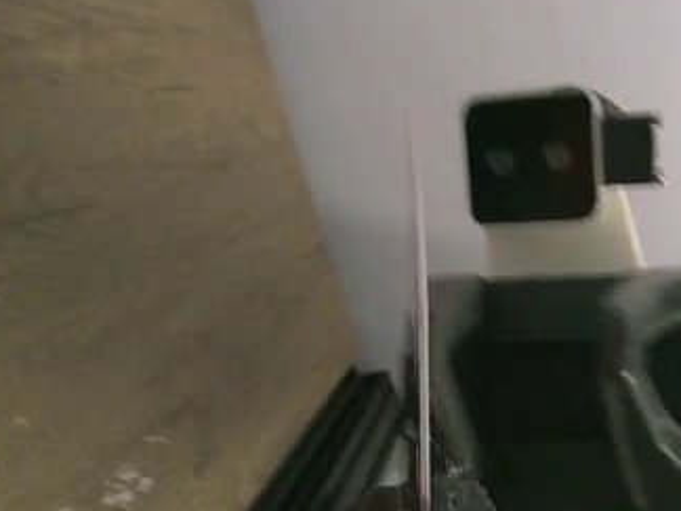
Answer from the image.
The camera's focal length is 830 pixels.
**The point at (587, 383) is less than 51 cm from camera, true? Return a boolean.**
True

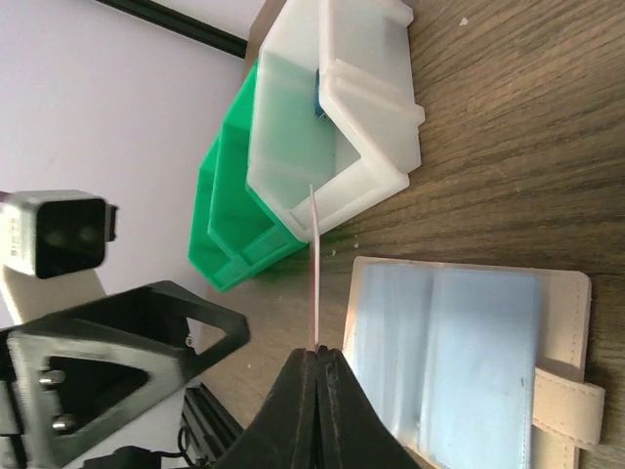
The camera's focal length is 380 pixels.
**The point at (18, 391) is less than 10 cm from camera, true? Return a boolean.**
False

